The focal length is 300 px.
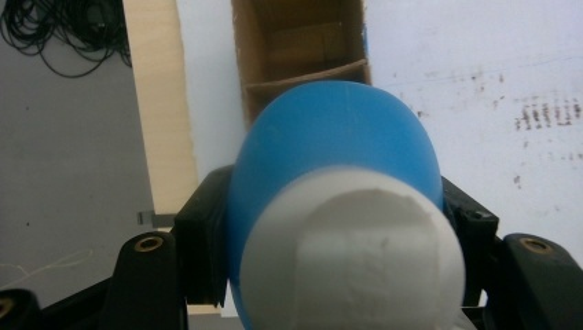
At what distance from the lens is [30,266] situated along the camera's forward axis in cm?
129.0

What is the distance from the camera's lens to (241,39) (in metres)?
0.243

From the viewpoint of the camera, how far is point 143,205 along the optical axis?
47.07 inches

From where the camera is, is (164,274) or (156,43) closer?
(164,274)

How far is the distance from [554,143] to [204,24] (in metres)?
0.474

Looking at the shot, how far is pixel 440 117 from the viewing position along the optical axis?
373mm

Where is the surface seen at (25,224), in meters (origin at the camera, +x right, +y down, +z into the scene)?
(-1.149, 0.257, 1.277)

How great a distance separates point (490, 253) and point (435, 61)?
0.355 meters

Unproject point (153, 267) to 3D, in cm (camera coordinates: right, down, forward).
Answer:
(-2.9, 2.1, 6.2)

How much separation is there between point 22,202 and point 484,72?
168.2 centimetres

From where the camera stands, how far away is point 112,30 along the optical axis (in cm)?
112.8

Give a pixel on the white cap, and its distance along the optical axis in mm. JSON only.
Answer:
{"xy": [351, 250], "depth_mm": 54}

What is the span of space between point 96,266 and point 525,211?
146.9cm

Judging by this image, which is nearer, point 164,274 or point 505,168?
point 164,274

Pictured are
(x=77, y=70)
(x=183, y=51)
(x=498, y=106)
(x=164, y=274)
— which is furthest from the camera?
(x=77, y=70)

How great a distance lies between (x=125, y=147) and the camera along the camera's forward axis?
118.6cm

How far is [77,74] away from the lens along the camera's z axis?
1197mm

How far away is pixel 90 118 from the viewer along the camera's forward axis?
3.948 ft
